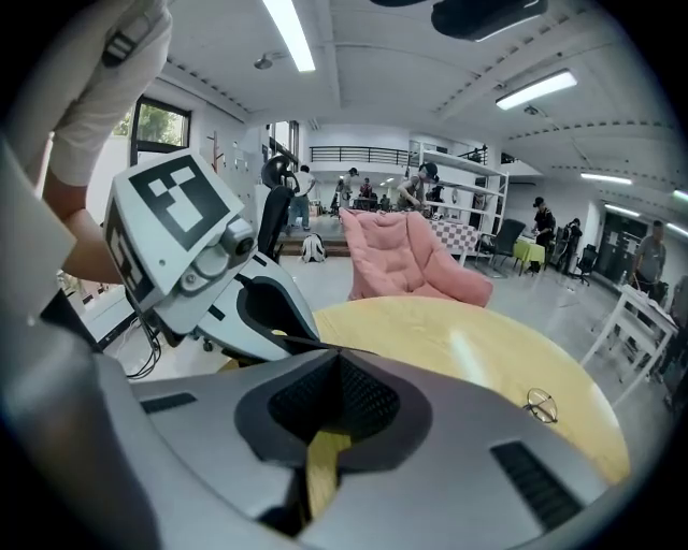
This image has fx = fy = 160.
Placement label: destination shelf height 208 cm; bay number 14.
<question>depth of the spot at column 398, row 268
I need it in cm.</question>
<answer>That's 98.0 cm.</answer>
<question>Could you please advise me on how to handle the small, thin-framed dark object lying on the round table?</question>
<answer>Please pick it up gently by its frame with a light grip, as its thin parts look easy to bend.</answer>
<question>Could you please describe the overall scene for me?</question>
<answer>This is a large, bright indoor room with white walls, ceiling lights and several people in the background. A round, light wood-coloured table is close to the camera, with a padded pink chair just behind it. Shelves, other tables and chairs are spread around the room.</answer>
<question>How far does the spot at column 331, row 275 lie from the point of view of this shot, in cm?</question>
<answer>223.2 cm from the camera.</answer>
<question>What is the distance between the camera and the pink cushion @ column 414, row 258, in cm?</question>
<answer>Somewhere near 100.8 cm.</answer>
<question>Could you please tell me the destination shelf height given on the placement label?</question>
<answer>The destination shelf height on the label is 208 cm.</answer>
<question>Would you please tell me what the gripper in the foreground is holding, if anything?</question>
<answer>The gripper does not appear to be holding anything, and the yellow surface seen between its jaws looks like part of the table.</answer>
